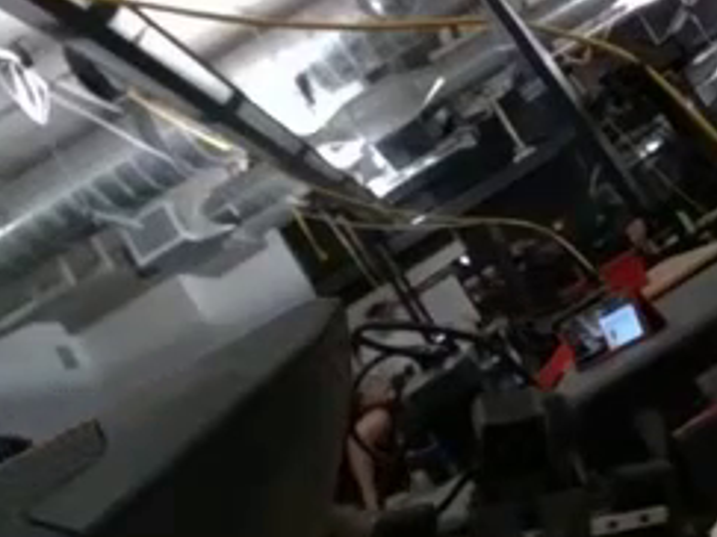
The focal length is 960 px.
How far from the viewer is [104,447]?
78mm

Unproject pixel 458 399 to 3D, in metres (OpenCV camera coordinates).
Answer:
(0.070, 0.089, 0.668)

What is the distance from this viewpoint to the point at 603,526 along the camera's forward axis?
23.75 inches

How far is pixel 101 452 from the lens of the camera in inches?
3.01

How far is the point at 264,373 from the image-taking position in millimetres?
91

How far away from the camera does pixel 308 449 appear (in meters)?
0.099

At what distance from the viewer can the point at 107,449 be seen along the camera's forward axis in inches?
3.02

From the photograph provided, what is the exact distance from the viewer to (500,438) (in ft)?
2.008

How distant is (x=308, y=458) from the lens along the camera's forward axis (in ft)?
0.326

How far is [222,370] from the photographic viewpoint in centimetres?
9.0

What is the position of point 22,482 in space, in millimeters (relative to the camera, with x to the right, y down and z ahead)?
(-22, 14, 73)
